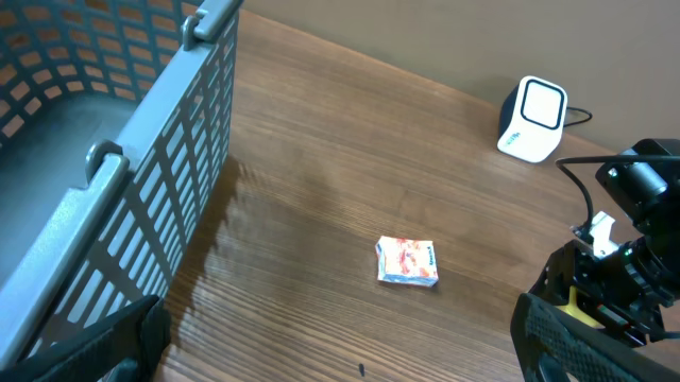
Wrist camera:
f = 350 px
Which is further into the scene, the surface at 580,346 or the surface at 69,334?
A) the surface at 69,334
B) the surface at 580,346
A)
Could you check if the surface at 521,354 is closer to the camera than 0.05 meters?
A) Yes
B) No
B)
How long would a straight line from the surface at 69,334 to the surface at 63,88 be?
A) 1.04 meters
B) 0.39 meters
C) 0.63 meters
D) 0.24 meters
B)
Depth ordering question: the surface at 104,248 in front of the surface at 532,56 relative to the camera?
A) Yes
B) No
A)
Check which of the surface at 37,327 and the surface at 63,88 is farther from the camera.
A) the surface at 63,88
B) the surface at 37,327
A)
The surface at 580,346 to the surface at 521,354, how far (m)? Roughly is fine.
0.03 meters
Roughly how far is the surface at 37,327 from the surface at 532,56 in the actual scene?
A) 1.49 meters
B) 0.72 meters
B)
